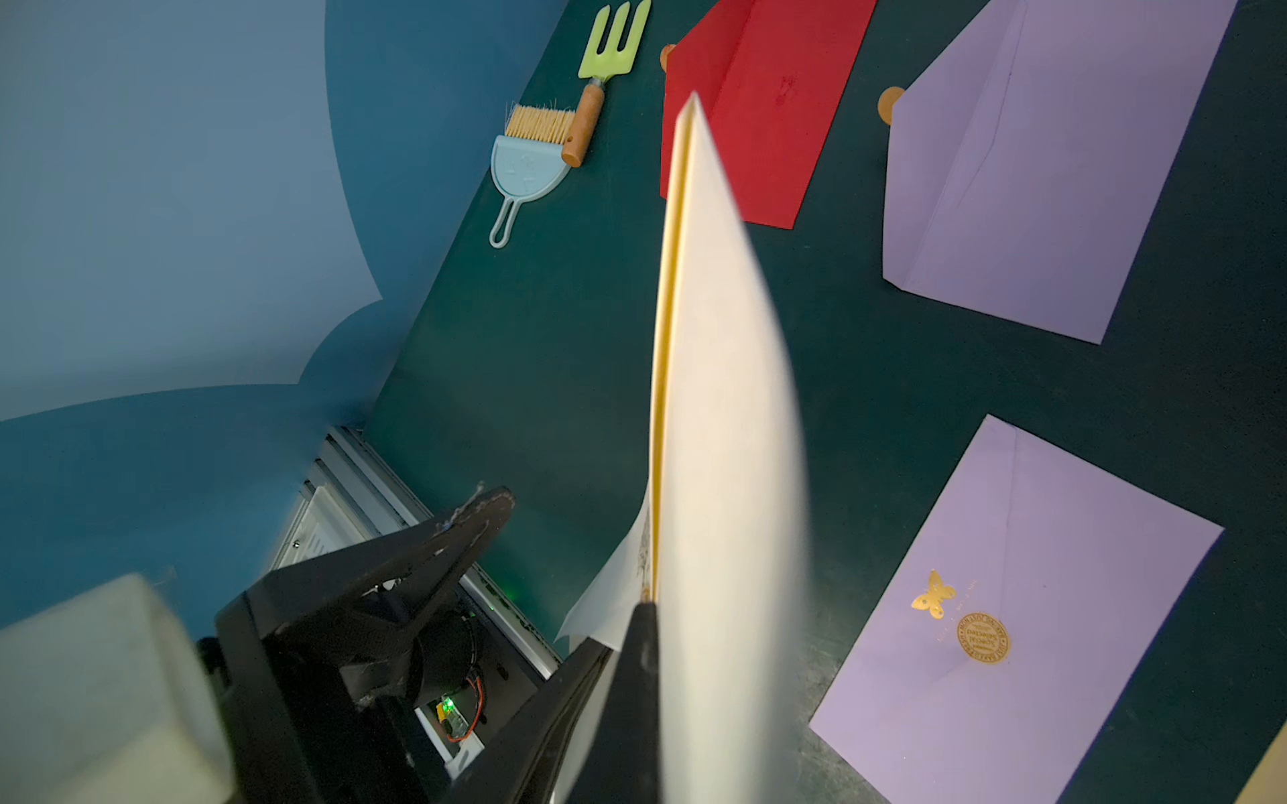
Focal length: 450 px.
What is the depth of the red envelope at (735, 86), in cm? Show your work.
Physical size ~ 15.5 cm
Endpoints: (668, 62), (831, 120)
Size in pixels = sqrt((831 - 668)**2 + (120 - 62)**2) = 173 px
Depth = focal length * physical size / size in pixels = 450 * 15.5 / 173 = 40.3 cm
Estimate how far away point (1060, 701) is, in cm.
24.9
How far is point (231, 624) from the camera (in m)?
0.131
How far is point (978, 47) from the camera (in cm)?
32.8
